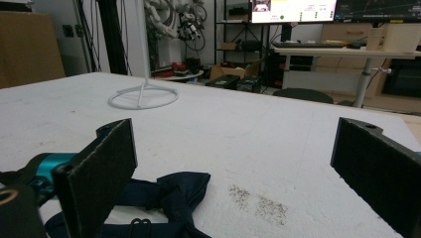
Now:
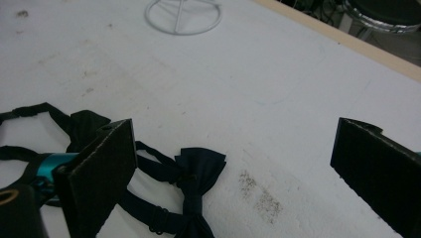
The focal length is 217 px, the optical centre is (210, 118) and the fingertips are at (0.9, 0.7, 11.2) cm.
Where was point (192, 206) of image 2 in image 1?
[180, 215]
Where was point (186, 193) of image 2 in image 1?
[169, 210]
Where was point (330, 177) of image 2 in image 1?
[320, 172]
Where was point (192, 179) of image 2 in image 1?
[176, 190]
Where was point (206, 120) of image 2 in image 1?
[180, 156]
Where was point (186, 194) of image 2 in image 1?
[169, 211]
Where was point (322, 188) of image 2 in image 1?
[318, 183]
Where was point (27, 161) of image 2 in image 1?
out of view
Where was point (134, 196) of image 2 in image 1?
[108, 224]
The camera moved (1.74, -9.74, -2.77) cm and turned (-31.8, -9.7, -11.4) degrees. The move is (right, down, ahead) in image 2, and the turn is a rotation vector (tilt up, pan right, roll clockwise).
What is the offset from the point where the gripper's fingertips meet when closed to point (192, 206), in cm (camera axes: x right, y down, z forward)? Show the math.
In image 1: (180, 215)
Lens distortion: small
Corrected for the turn = (180, 215) rotated by (31.8, 9.7, 11.4) degrees = (213, 85)
Shift in y = 85 - 206 = -121 px
Pixels from centre = 85 - 118 = -33 px
Depth = (focal length · move down - pixels from centre · move ahead) / shift = (217 · (-9.74) - (-33) · (-2.77)) / (-121) = (-2113.58 - 91.41) / (-121) = -2204.99 / (-121) = 18.2 cm
Right of the camera = (x - centre x) · depth / focal length = (192 - 210) · 18.2 / 217 = -1.5 cm
Down from the camera = (y - centre y) · depth / focal length = (206 - 118) · 18.2 / 217 = 7.4 cm
Offset = (right, down, depth) - fingertips = (-1.5, 7.4, 18.2) - (0.9, 0.7, 11.2) = (-2.4, 6.7, 7.0) cm
Between the fingers? no
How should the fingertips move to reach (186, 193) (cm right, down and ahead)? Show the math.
In image 1: (169, 210)
Lens distortion: small
Corrected for the turn = (169, 210) rotated by (31.8, 9.7, 11.4) degrees = (204, 79)
Shift in y = 79 - 193 = -114 px
Pixels from centre = 79 - 118 = -39 px
Depth = (focal length · move down - pixels from centre · move ahead) / shift = (217 · (-9.74) - (-39) · (-2.77)) / (-114) = (-2113.58 - 108.03) / (-114) = -2221.61 / (-114) = 19.5 cm
Right of the camera = (x - centre x) · depth / focal length = (186 - 210) · 19.5 / 217 = -2.2 cm
Down from the camera = (y - centre y) · depth / focal length = (193 - 118) · 19.5 / 217 = 6.7 cm
Offset = (right, down, depth) - fingertips = (-2.2, 6.7, 19.5) - (0.9, 0.7, 11.2) = (-3.1, 6.0, 8.3) cm
Between the fingers? no
